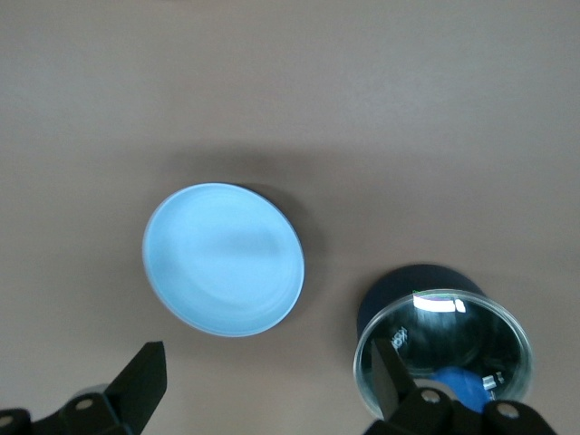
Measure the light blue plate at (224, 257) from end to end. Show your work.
Actual span ≈ 20.0 cm
Edge pixels: (148, 222), (297, 296)
Span in the image = √((297 - 148)² + (296 - 222)²) = 166 px
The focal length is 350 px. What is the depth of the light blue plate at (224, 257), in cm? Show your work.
Depth = focal length × actual span / span in the image = 350 × 20.0 / 166 = 42.2 cm
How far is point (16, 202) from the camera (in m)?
0.467
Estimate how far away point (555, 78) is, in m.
0.345
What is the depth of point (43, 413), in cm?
56.4
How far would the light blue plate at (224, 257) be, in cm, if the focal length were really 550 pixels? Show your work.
Depth = focal length × actual span / span in the image = 550 × 20.0 / 166 = 66.3 cm
